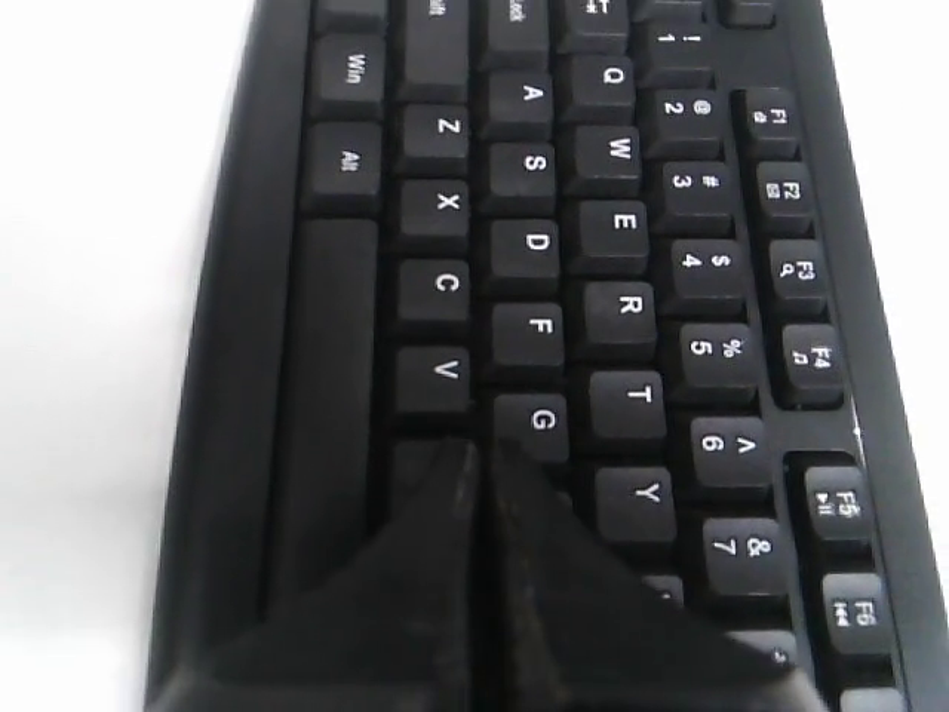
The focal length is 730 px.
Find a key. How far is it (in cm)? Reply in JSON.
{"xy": [344, 152], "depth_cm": 16.0}
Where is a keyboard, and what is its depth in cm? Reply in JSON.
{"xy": [561, 229], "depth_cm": 15.8}
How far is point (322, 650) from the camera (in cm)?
5.8
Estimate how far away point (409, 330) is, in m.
0.15
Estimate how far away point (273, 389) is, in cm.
14.4
